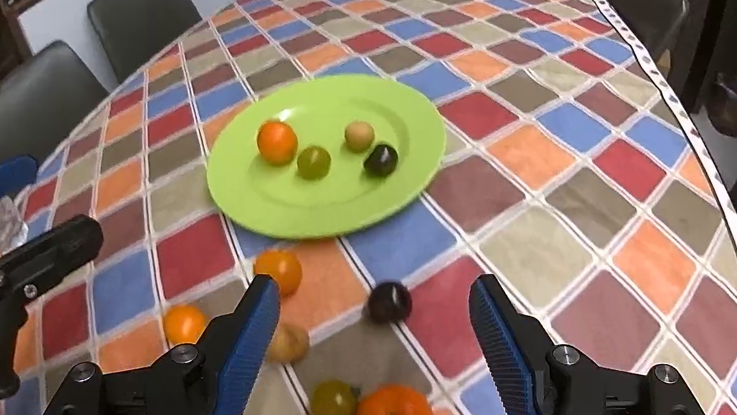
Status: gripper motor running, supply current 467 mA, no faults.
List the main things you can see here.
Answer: Plate, small round fruit-like items, tablecloth, chairs, gripper
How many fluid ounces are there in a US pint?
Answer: 16 fluid ounces
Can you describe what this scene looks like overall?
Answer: A table is covered with a colourful checked cloth, and a green plate on it holds four small round items in orange, green, tan and black. More small round items lie on the cloth in front of the plate, near the black and blue gripper fingers. Dark chairs stand around the table.
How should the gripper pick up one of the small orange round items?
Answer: Close gently around its sides, without squeezing hard
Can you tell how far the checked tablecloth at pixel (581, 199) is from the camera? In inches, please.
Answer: 11.0 in
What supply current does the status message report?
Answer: 467 mA
